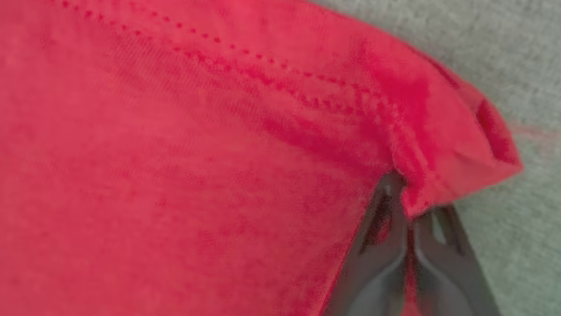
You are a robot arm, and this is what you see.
[request] In this picture, how far from the camera is pixel <219, 172>? A rough figure will do.
[reply] About 10 cm
[request] Between pixel <160, 267> and pixel <287, 162>, what's the distance? A rough figure will do.
[reply] About 3 cm
[request] Estimate the distance that separates pixel <548, 160> and pixel <284, 196>. A rough figure will do.
[reply] About 6 cm
[request] What's the camera's distance to pixel <284, 196>? A rough figure will do.
[reply] About 10 cm
[request] What depth does the camera see pixel <312, 226> at? A rough figure will do.
[reply] About 10 cm
[request] Compare pixel <543, 149> with pixel <160, 267>: which one is closer to the camera?
[reply] Pixel <543, 149>
